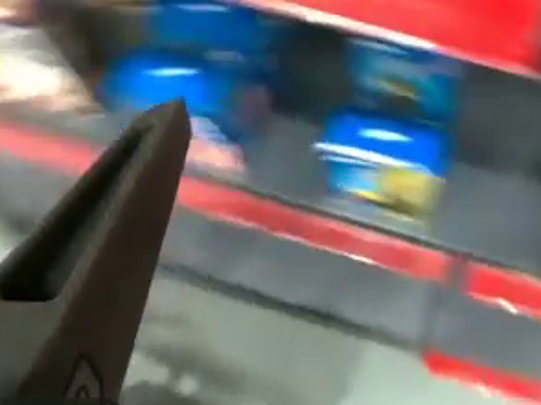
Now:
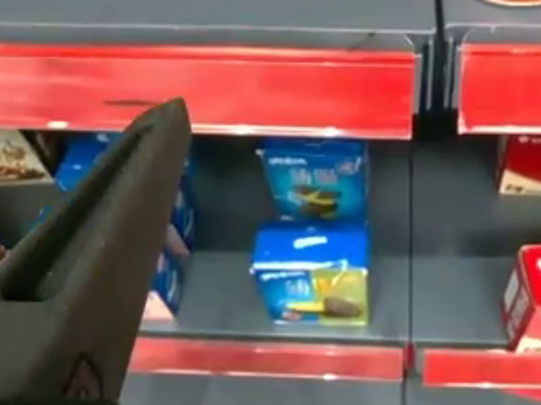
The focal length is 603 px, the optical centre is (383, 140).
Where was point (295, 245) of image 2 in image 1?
[365, 134]
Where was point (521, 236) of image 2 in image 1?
out of view
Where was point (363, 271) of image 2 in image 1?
[430, 176]
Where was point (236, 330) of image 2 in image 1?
[294, 197]
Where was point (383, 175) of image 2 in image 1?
[471, 81]
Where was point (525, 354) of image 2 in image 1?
out of view
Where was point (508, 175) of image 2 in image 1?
out of view
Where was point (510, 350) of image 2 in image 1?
out of view
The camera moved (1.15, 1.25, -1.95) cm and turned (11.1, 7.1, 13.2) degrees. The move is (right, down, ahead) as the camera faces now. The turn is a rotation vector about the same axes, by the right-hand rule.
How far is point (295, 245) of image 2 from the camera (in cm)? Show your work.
Same point in image 1: (365, 134)
Lens distortion: small
With the camera's turn undone = (365, 134) rotated by (-11.1, -7.1, -13.2) degrees = (302, 265)
Disparity in y = 265 − 245 = 20 px
Pixels from centre = 265 − 140 = 125 px
Depth = (focal length × move down − pixels from centre × move ahead) ÷ disparity = (603 × 1.25 − 125 × (-1.95)) ÷ 20 = (753.75 − (-243.75)) ÷ 20 = 997.5 ÷ 20 = 49.9 cm
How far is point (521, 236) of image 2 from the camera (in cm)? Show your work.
Same point in image 1: out of view, so can't triangulate
Depth by eye ≈ 64.0 cm
